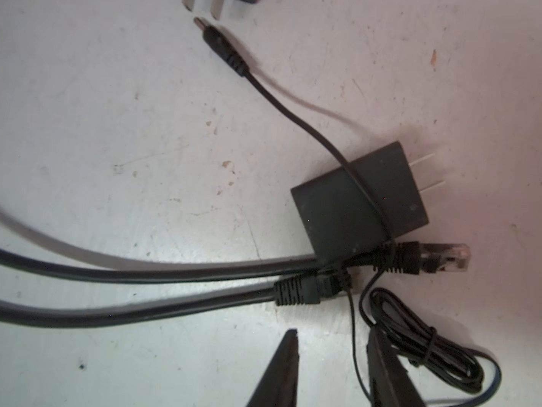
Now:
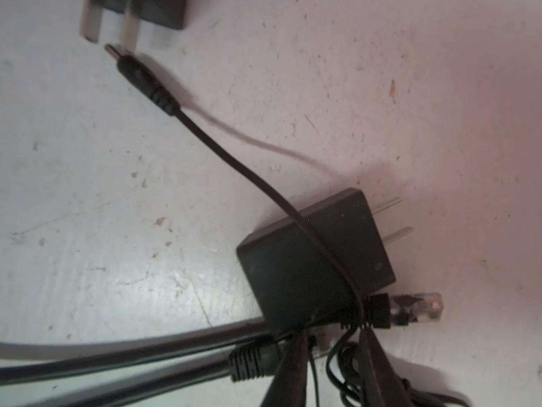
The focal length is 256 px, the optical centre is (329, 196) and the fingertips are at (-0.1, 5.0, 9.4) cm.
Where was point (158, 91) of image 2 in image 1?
[233, 55]
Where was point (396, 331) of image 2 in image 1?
[424, 282]
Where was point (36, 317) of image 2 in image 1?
[126, 235]
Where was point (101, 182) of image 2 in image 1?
[183, 128]
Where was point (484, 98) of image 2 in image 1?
[523, 69]
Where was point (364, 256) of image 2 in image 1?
[400, 198]
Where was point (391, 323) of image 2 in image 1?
[419, 268]
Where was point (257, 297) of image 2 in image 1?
[306, 231]
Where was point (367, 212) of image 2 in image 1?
[404, 160]
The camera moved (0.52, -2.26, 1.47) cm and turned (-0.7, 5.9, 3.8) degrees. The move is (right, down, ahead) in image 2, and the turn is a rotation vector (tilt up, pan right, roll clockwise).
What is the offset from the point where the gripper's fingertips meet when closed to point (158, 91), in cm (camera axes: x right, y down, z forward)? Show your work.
Match in image 1: (233, 55)
Lens distortion: small, but non-square pixels can throw off triangulation
Depth by eye: about 10.0 cm
Right of the camera: about -6.7 cm
Down from the camera: about -3.9 cm
From the fingertips = (right, down, depth) - fingertips = (-6.7, -3.9, 10.0) - (-0.1, 5.0, 9.4) = (-6.6, -8.9, 0.6) cm
If I closed now, would that point be between the fingertips? no
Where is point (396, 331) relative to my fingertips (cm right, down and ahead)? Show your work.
Match in image 1: (424, 282)
Lens distortion: small
Without the rotation = (424, 282) rotated by (0.7, -5.9, -3.8) degrees = (400, 270)
Shift in y = 270 - 331 = -61 px
Pixels from centre = 270 - 196 = 74 px
Depth = (focal length * move down - pixels from centre * move ahead) / shift = (256 * (-2.26) - 74 * 1.47) / (-61) = (-578.56 - 108.78) / (-61) = -687.34 / (-61) = 11.3 cm
Right of the camera: about 3.0 cm
Down from the camera: about 5.6 cm
From the fingertips = (right, down, depth) - fingertips = (3.0, 5.6, 11.3) - (-0.1, 5.0, 9.4) = (3.1, 0.6, 1.9) cm
If I closed now, would that point be between the fingertips? maybe
